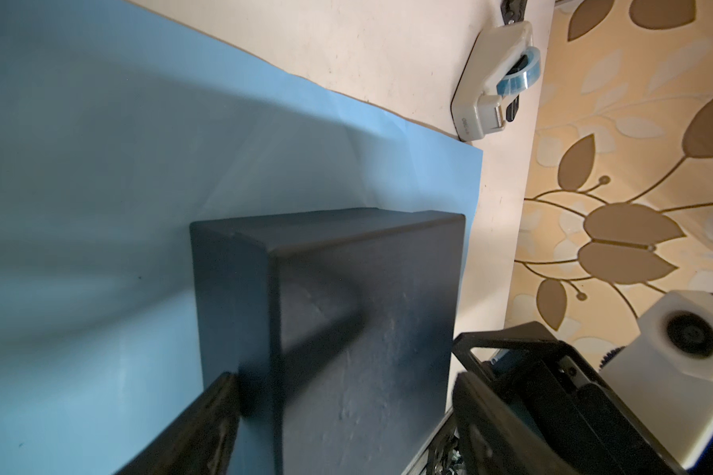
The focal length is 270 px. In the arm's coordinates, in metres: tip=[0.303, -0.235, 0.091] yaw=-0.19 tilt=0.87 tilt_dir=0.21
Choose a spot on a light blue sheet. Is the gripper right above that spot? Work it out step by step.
Light blue sheet: pixel (136, 131)
Spot straight below the gripper: (339, 384)
Error right in the picture ≈ -0.038 m
Error up in the picture ≈ 0.085 m
Picture right, in the arm's axes = (cos(yaw), sin(yaw)) = (cos(-0.19), sin(-0.19)) = (0.982, -0.189)
Picture up, in the arm's axes = (-sin(yaw), cos(yaw)) = (0.189, 0.982)
Move = error right × picture right + error up × picture up = -0.038 × (0.982, -0.189) + 0.085 × (0.189, 0.982) = (-0.021, 0.091) m
Target = tip + move = (0.303, -0.235) + (-0.021, 0.091) = (0.282, -0.144) m
Distance to move = √((-0.021)² + 0.091²) = 0.093 m
Lined up (within 0.02 m)? 0.093 ≥ 0.02, so no
